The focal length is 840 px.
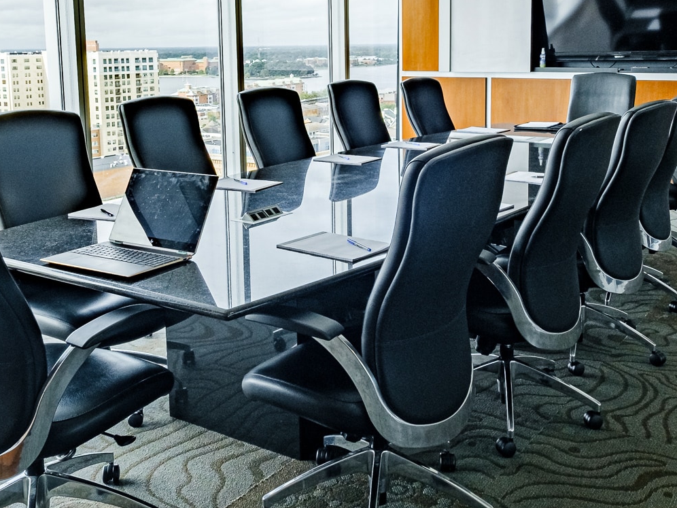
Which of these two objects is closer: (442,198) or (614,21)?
(442,198)

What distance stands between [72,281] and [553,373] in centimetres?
218

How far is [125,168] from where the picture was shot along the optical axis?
13.4ft

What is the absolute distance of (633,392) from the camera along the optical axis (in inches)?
140

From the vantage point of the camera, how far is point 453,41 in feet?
26.6

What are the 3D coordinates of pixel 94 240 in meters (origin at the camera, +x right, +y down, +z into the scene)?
(-0.79, -0.05, 2.65)

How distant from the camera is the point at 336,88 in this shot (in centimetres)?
507

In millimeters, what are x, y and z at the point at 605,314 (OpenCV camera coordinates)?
(1257, 268, 4194)

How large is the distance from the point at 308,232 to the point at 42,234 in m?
0.91

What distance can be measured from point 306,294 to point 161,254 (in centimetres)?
54

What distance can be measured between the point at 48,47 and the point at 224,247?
3030 mm

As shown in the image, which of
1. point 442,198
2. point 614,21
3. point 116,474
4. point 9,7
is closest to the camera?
point 442,198

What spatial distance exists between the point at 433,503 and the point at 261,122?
2.41m

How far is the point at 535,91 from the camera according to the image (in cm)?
783

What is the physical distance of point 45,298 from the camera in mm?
2907

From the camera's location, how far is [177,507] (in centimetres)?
263

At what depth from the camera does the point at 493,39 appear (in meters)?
7.89

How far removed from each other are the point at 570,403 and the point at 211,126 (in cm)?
390

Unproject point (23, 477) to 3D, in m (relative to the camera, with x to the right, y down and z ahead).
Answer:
(-0.89, 0.62, 2.37)

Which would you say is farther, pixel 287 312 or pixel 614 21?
pixel 614 21

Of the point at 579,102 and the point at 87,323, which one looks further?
the point at 579,102

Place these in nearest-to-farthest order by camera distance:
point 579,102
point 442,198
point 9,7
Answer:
point 442,198
point 9,7
point 579,102

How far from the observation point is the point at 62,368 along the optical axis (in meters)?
1.97
